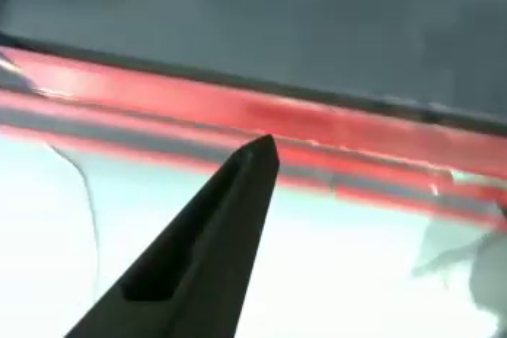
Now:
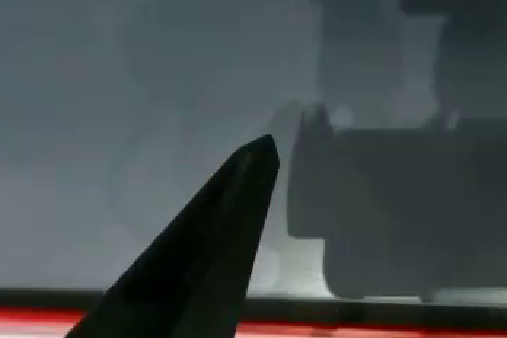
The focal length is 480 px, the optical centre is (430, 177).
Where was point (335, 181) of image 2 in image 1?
[487, 47]
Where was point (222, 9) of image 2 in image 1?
out of view
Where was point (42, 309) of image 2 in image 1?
[312, 93]
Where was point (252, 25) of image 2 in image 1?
out of view
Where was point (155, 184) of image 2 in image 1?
[385, 34]
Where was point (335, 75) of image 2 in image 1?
out of view
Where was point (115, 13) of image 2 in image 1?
out of view
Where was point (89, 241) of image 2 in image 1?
[344, 60]
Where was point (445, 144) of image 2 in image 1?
out of view
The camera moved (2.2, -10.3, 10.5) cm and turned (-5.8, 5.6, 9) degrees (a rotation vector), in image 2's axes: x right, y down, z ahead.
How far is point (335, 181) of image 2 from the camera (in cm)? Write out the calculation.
In image 1: (487, 47)
Lens distortion: small
With the camera's turn undone = (487, 47) rotated by (5.8, -5.6, -9) degrees = (416, -10)
Shift in y = -10 - 181 = -191 px
Pixels from centre = -10 - 177 = -187 px
Depth = (focal length * move down - pixels from centre * move ahead) / shift = (480 * (-10.3) - (-187) * 10.5) / (-191) = (-4944 - (-1963.5)) / (-191) = -2980.5 / (-191) = 15.6 cm
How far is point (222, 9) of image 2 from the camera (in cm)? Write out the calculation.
In image 1: out of view, so can't triangulate
Depth: about 15.1 cm
